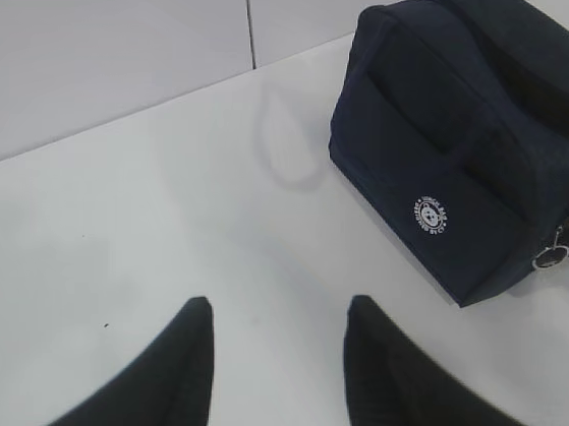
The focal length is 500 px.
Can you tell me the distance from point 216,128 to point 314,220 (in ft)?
0.556

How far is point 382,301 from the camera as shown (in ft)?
1.493

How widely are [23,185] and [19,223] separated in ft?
0.165

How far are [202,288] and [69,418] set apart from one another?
40.0 centimetres

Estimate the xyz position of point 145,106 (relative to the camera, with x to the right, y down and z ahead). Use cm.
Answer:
(-16.7, -12.8, 59.3)

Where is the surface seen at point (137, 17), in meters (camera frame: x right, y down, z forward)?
(-0.148, -0.197, 0.499)

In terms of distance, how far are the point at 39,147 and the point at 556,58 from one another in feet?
1.702

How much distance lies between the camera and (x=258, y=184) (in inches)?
20.97

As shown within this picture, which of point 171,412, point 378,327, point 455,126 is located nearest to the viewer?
point 171,412

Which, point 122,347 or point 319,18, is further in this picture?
point 319,18

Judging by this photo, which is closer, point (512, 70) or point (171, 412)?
point (171, 412)

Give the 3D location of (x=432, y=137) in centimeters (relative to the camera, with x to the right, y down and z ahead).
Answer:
(11.2, -5.7, 38.3)

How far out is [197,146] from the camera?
565 millimetres

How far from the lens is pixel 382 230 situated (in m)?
0.497

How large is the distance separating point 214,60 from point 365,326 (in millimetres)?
537

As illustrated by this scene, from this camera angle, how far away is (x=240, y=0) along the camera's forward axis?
541 millimetres

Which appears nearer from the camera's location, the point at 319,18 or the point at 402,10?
the point at 402,10

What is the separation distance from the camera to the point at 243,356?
1.411 feet

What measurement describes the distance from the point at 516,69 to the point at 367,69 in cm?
10.8

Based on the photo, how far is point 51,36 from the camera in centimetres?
47.0

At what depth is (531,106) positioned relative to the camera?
0.358 metres

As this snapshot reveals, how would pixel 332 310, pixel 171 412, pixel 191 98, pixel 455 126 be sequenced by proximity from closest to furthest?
pixel 171 412 → pixel 455 126 → pixel 332 310 → pixel 191 98

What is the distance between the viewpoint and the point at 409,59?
364 millimetres
